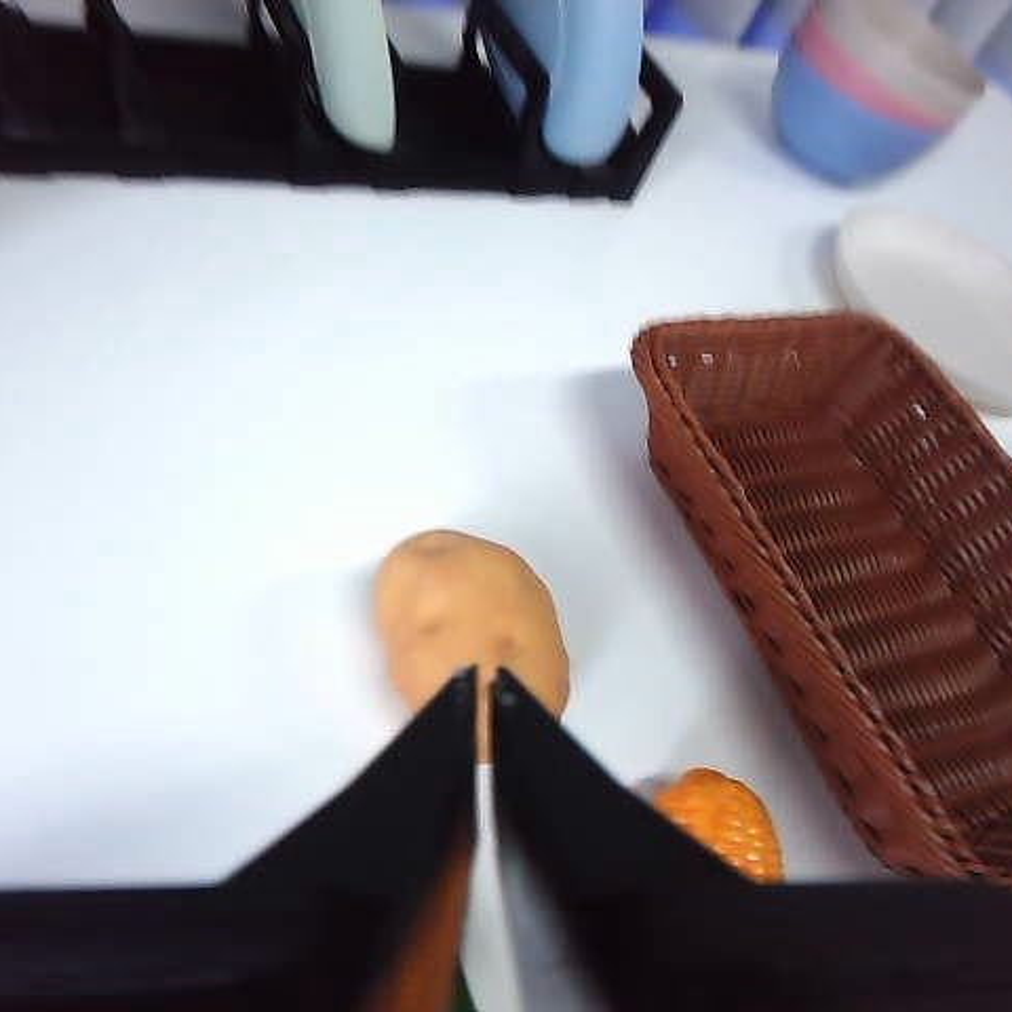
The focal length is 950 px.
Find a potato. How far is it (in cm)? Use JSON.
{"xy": [460, 601], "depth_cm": 33.3}
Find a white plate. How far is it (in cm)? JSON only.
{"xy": [905, 268], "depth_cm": 71.5}
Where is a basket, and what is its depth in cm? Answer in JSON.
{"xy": [954, 652], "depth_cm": 46.3}
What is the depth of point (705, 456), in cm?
40.2
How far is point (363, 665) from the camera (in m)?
0.381
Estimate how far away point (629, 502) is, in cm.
48.1
